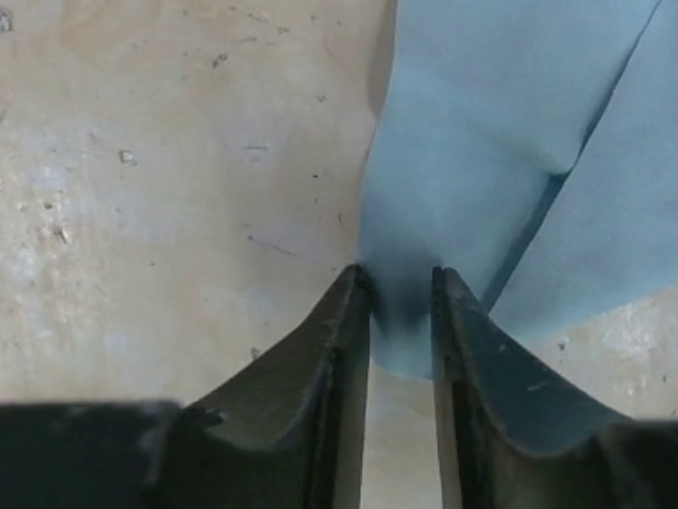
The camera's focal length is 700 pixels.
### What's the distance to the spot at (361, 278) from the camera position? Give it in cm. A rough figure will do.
Approx. 14 centimeters.

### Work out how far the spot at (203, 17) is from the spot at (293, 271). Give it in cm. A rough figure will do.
Approx. 6 centimeters.

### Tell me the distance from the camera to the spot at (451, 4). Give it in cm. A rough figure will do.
Approx. 14 centimeters.

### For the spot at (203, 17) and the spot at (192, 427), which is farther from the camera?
The spot at (203, 17).

